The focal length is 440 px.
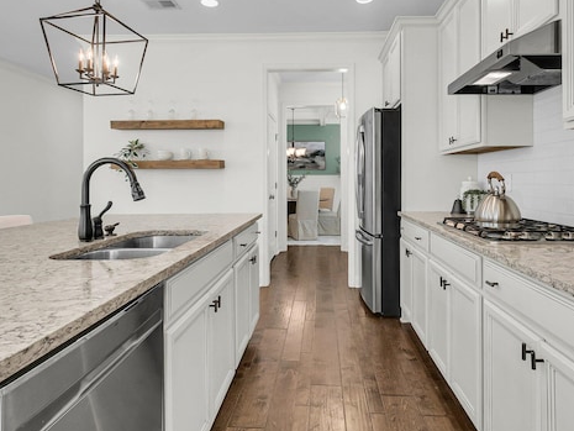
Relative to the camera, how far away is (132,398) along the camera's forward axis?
1.12m

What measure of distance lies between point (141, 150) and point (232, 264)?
2.99m

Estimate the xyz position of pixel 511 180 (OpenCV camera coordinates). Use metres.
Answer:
(1.50, -0.23, 2.87)

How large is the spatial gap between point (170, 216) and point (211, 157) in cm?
167

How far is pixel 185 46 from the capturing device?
15.5 feet

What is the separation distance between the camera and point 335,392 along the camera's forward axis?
2.36 metres

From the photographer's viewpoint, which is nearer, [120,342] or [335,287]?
[120,342]

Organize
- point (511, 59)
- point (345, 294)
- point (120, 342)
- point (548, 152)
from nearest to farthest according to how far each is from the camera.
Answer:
1. point (120, 342)
2. point (511, 59)
3. point (548, 152)
4. point (345, 294)

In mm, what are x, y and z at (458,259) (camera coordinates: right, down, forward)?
(797, 206, 2019)

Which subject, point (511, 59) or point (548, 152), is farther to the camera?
point (548, 152)

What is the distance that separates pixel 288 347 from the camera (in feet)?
9.86

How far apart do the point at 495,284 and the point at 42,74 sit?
23.9 feet

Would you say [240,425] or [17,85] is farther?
[17,85]

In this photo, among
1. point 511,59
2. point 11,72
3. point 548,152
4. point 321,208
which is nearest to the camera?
point 511,59

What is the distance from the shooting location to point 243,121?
474 cm

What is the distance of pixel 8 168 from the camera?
6.27 m

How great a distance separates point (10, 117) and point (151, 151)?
9.24 ft

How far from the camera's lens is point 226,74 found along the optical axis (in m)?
4.73

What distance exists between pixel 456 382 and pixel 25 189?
6656mm

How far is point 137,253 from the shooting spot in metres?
2.00

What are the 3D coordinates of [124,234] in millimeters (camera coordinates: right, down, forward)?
(-777, 88, 2152)

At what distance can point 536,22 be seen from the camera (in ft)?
6.16

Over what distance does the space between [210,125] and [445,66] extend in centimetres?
238
